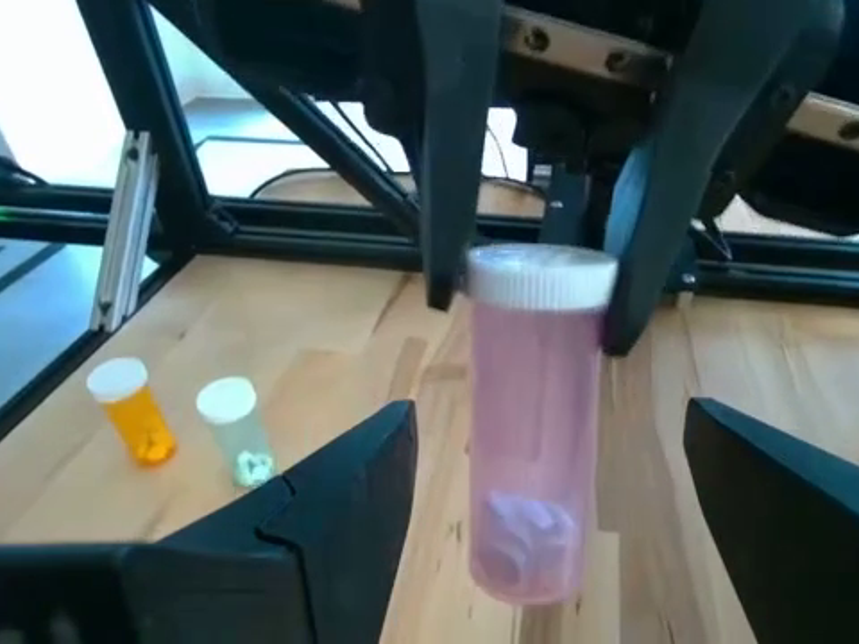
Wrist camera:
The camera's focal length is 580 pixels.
Project the fingertip-to-orange bottle seen at column 119, row 378 vector onto the approach axis: how long is it?
Around 6.8 in to go.

how far left right up down to get on the light pink medicine bottle seen at column 539, row 287
Translate 0.2 in to the left and 1.1 in up.

Where along the depth axis is the light pink medicine bottle seen at column 539, row 287, counting from the camera?
3.9 in.

Is the orange bottle seen at column 119, row 378 sitting left or right of the fingertips?
Left, I think.

